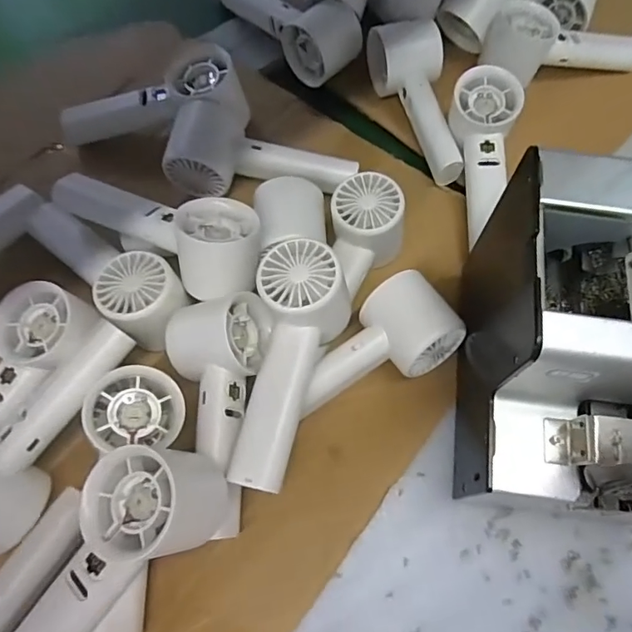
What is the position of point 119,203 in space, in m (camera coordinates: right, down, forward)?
(-0.142, -0.081, 0.366)

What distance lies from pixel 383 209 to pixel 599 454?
0.714 feet

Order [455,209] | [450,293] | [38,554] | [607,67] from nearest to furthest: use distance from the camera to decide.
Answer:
[38,554]
[450,293]
[455,209]
[607,67]

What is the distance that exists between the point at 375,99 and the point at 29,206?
1.055 ft

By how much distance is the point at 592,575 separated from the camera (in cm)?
29.3

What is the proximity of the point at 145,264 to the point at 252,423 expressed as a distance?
140mm

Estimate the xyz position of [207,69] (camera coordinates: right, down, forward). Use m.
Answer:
(-0.090, -0.207, 0.426)

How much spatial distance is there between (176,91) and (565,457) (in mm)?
406

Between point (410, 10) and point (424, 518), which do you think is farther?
point (410, 10)

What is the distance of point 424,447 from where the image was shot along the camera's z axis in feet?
1.09

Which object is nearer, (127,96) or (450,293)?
(450,293)

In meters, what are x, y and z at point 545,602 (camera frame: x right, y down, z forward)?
(0.147, 0.184, 0.289)

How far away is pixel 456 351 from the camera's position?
350 mm

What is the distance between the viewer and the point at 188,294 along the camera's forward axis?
14.28 inches

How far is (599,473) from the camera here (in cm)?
24.8

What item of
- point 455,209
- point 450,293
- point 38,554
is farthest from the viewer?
point 455,209

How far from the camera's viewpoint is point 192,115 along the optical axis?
412 mm

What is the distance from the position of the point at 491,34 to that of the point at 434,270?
0.24 metres

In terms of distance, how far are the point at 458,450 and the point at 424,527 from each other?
0.189 feet

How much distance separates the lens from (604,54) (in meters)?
0.46

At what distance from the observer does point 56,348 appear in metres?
0.33

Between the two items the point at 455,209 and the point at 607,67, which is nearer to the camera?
the point at 455,209

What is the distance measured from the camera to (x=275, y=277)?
1.015ft
